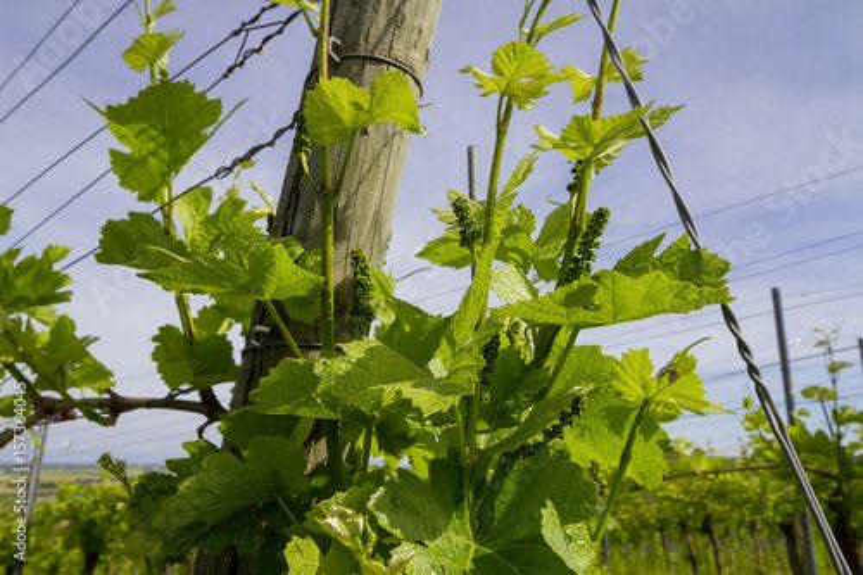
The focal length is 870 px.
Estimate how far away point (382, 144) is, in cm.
66.5
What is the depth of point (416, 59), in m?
0.681
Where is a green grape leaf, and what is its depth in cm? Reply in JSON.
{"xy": [358, 385], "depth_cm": 44.7}
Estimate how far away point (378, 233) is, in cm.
66.1
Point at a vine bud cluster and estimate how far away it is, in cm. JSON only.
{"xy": [361, 294], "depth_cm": 55.6}
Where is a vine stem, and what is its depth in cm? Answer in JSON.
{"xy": [620, 472], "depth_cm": 49.1}
